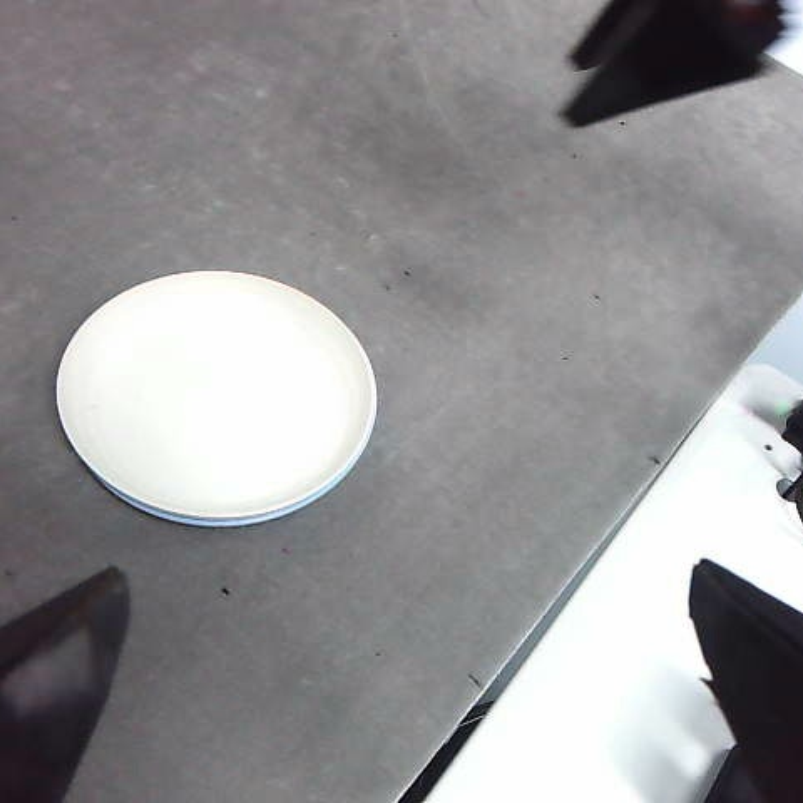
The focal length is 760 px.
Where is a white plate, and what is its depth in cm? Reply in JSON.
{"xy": [214, 392], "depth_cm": 52.9}
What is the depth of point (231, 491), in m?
0.49
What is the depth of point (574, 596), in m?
0.50
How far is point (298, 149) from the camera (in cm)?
69.5
